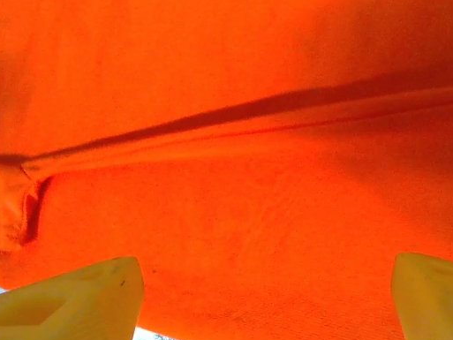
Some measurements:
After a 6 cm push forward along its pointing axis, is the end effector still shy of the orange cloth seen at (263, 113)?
yes
